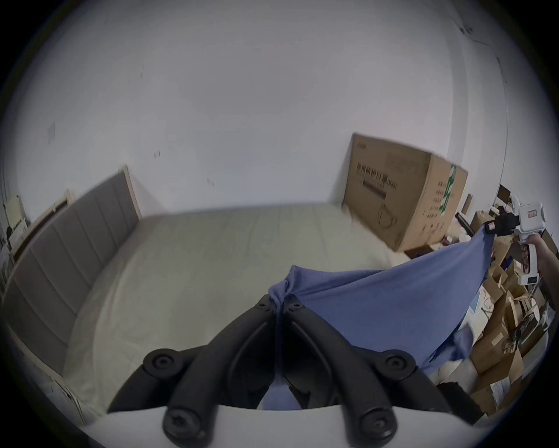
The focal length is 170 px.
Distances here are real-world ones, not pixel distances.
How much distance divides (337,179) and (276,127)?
0.540 meters

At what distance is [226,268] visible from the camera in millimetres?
594

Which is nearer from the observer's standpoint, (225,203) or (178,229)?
(178,229)

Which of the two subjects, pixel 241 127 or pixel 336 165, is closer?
pixel 241 127

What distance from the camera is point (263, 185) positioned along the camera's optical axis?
1.023 meters

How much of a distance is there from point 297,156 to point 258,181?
28.6cm

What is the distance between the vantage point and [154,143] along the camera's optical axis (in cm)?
73.1

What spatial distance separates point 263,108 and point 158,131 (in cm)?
63.9

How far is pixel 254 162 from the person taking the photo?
936 mm

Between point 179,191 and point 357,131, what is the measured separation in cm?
123.5

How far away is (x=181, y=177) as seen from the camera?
886 mm

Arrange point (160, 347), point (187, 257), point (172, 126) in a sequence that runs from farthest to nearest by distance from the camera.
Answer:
point (172, 126) > point (187, 257) > point (160, 347)

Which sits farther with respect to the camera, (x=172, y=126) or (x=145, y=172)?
(x=145, y=172)

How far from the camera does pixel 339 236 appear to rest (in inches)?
31.25

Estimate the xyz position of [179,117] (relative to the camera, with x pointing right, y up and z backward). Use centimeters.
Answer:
(-56.9, 61.2, -69.7)

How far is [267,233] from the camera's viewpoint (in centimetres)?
80.1

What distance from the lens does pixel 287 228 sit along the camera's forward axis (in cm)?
84.2

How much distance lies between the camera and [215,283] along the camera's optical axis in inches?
21.01

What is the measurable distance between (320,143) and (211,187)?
732 mm

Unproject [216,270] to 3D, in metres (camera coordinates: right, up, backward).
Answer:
(-0.241, -0.175, -0.582)

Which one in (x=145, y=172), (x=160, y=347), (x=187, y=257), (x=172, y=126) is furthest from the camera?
(x=145, y=172)

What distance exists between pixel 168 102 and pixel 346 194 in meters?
1.317

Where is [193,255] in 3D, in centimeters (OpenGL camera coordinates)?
(-36.9, -13.4, -64.1)
